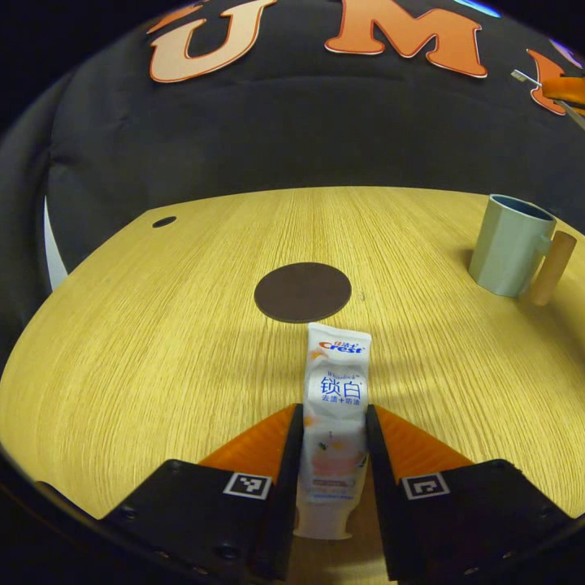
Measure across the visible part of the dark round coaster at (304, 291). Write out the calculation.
True size ≈ 9.5 cm
Edge pixels: (254, 292), (350, 292)
Apparent size = 350 − 254 = 96 px
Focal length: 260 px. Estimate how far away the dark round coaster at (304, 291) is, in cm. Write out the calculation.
Depth = focal length × true size / apparent size = 260 × 9.5 / 96 = 25.7 cm
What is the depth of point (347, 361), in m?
0.15
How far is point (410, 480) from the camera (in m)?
0.06
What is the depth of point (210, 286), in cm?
26.5
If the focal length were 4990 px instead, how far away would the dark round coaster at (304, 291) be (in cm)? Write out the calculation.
Depth = focal length × true size / apparent size = 4990 × 9.5 / 96 = 493.8 cm
